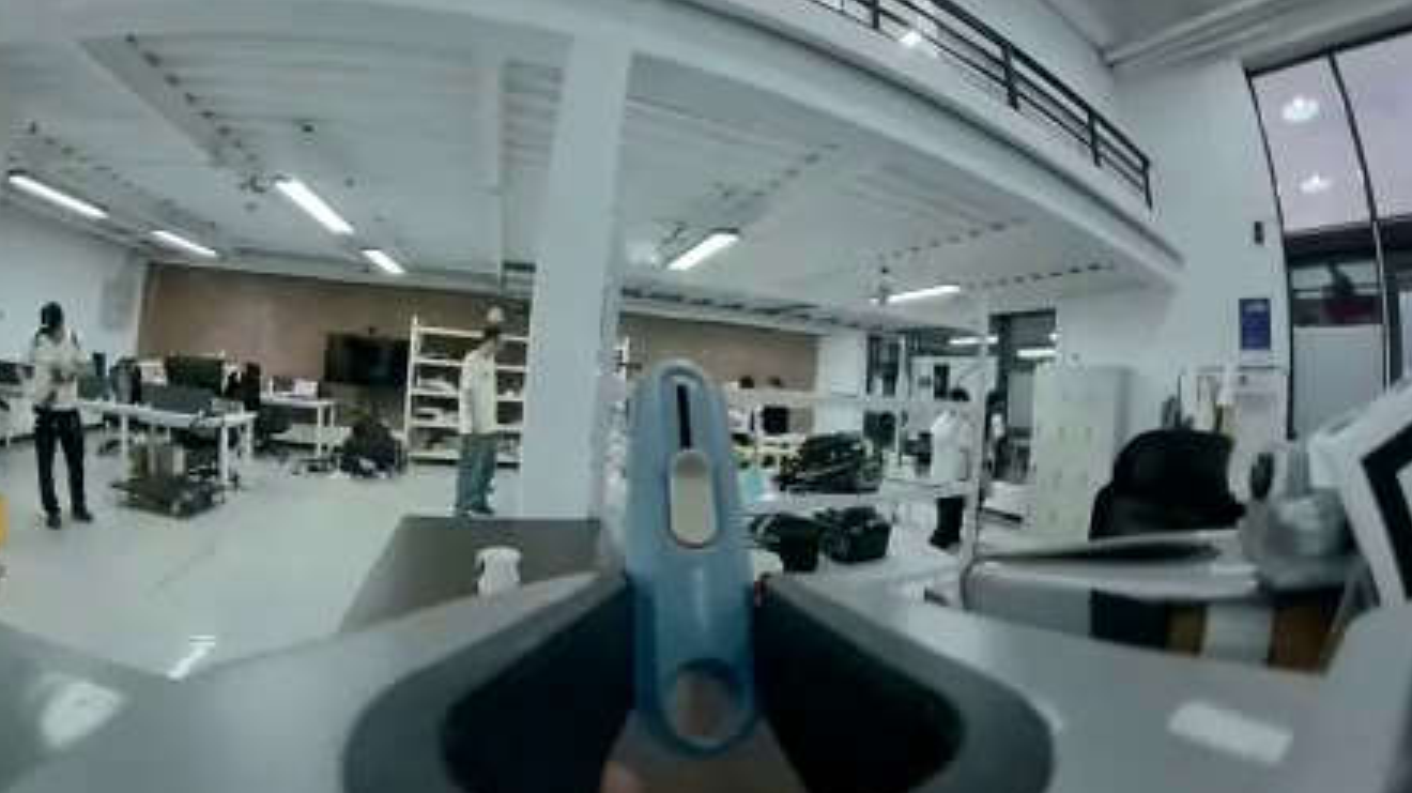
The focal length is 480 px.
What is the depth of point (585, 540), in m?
1.150
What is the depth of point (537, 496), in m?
1.366
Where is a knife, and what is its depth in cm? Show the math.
Position in the image: (681, 550)
Edges: (624, 562), (749, 554)
Size in the image = √((749 − 624)² + (562 − 554)²) = 125 px
Actual size ≈ 2.8 cm
Depth = focal length × actual size / size in the image = 480 × 2.8 / 125 = 10.8 cm
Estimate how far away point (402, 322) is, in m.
5.120
